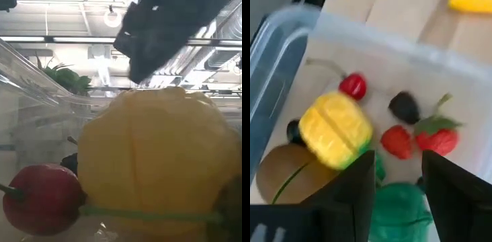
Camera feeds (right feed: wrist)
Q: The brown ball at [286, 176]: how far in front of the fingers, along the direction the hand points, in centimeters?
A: 3.3
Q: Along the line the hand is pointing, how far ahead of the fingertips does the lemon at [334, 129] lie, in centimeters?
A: 4.3
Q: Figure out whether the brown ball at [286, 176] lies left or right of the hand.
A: left
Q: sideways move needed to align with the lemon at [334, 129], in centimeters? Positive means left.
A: +4.2
